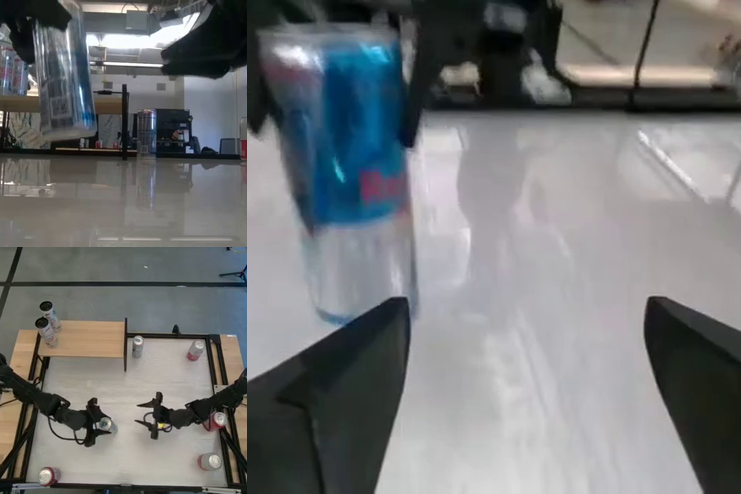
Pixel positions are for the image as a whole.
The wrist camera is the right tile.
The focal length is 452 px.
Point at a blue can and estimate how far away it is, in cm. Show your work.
Pixel: (347, 182)
Edges: (287, 176), (405, 167)
Size in pixels = √((405 - 287)² + (176 - 167)²) = 118 px
True size ≈ 4.9 cm
Depth = focal length · true size / size in pixels = 452 · 4.9 / 118 = 18.8 cm
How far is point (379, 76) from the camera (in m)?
0.169
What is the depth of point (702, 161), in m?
0.474
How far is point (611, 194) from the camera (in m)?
0.410
